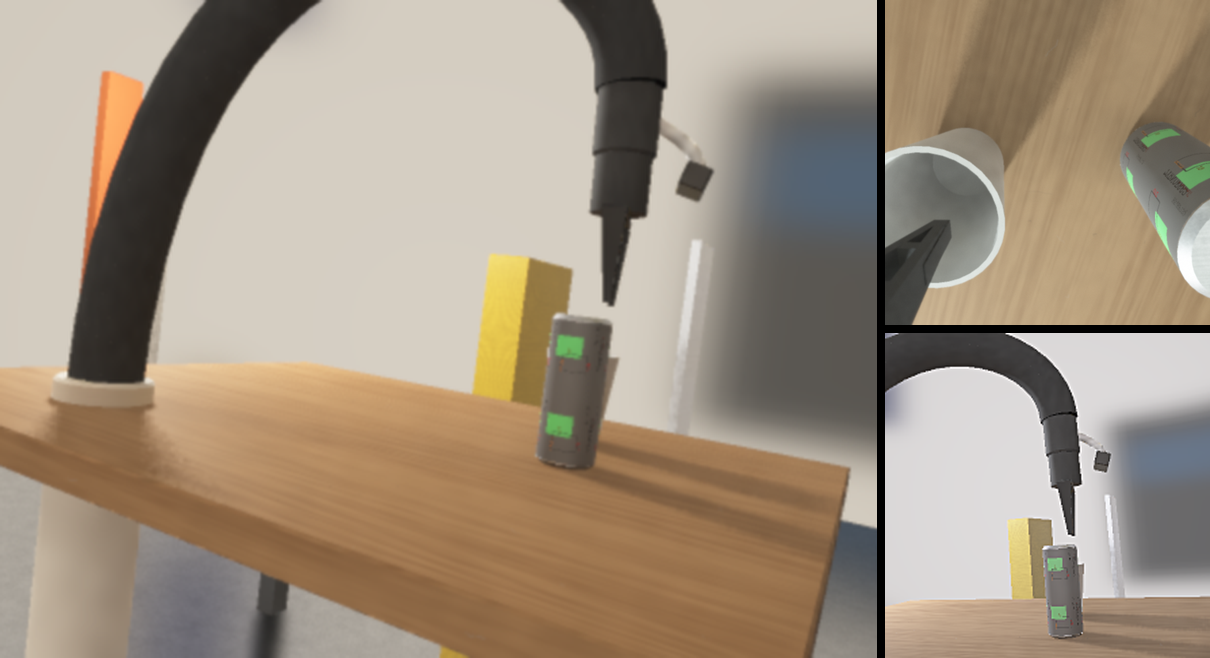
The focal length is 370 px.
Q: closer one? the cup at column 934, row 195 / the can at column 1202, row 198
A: can
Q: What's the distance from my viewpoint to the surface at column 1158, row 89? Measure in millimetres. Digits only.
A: 257
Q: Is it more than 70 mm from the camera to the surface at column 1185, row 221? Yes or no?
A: Yes
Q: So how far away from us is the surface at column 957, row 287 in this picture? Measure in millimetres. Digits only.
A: 306
